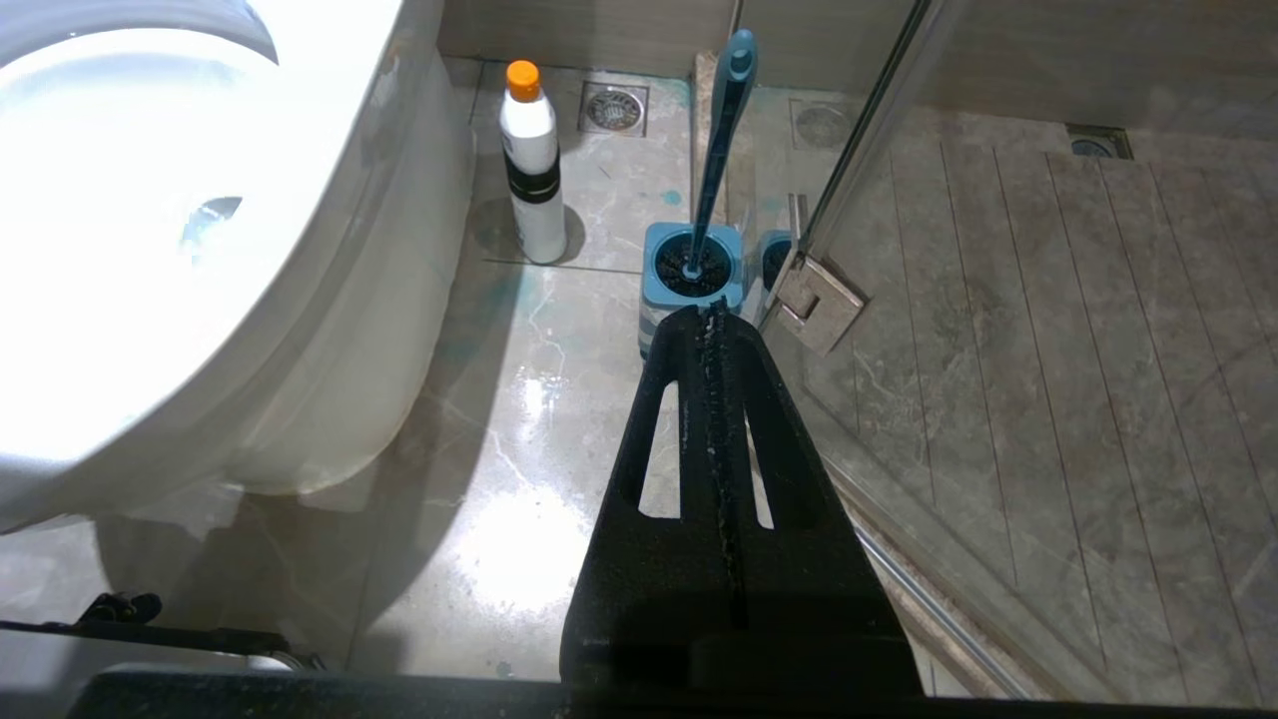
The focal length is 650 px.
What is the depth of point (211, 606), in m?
0.65
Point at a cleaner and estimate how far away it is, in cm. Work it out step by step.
Position in the image: (531, 159)
Edge pixels: (505, 166), (559, 157)
Span in pixels = √((559 − 505)² + (166 − 157)²) = 55 px
Actual span ≈ 5.8 cm
Distance = focal length × actual span / span in pixels = 650 × 5.8 / 55 = 68.5 cm
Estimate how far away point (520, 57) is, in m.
0.98
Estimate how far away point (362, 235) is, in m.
0.46
